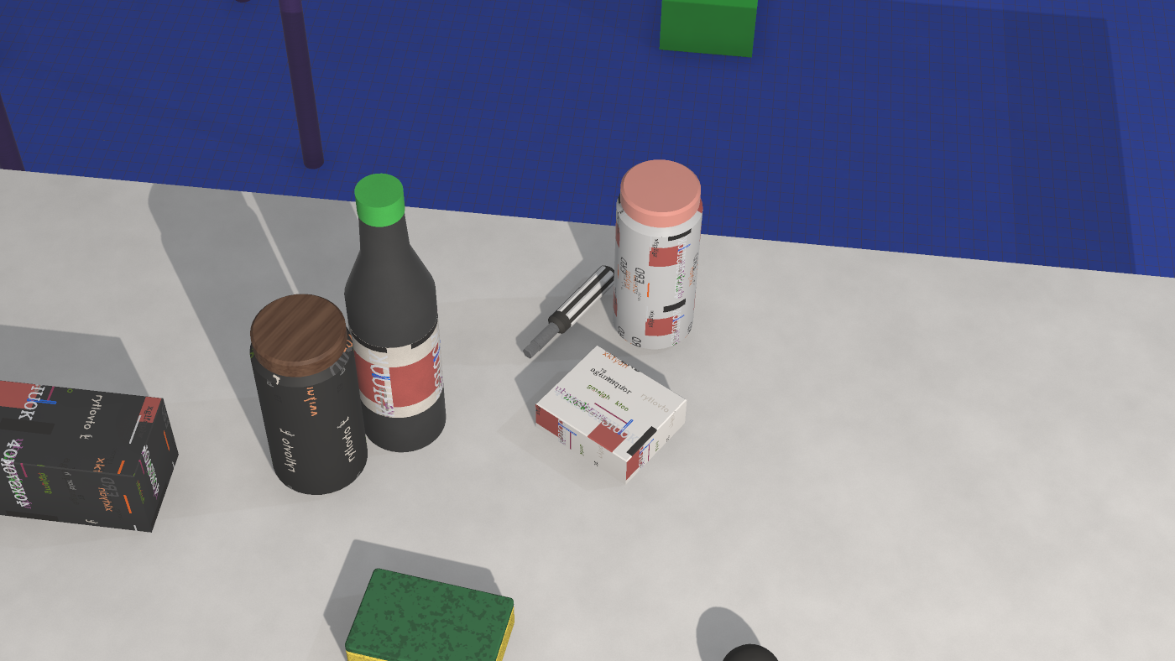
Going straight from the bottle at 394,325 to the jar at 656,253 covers twenty centimetres.
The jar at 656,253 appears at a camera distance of one hundred twenty-three centimetres.
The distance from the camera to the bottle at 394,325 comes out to one hundred fourteen centimetres.
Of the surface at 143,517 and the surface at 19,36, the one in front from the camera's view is the surface at 143,517.
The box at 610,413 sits one hundred twenty-four centimetres from the camera.
